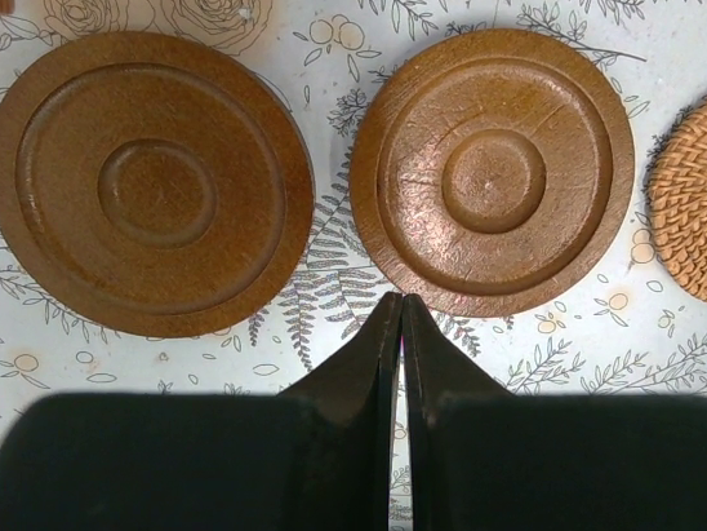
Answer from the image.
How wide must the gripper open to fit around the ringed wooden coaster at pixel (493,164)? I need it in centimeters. About 10.7cm
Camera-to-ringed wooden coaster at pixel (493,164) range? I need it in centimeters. About 19.1cm
